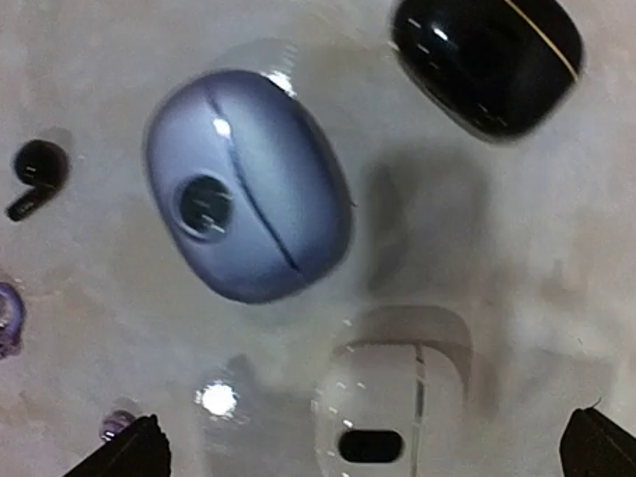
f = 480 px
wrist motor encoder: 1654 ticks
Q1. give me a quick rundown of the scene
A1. Rounded, glossy cases that look like earbud charging cases are spread over a pale, shiny surface. Some small loose pieces, including what looks like a black earbud, lie toward the left side. The image is a bit blurry, with bright reflections and soft shadows on the surface.

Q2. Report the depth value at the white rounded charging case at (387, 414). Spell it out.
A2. Five inches

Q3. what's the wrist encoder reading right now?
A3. The wrist motor encoder reads 1654 ticks.

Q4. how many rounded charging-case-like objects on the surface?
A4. There are three.

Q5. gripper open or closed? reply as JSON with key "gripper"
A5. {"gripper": "open"}

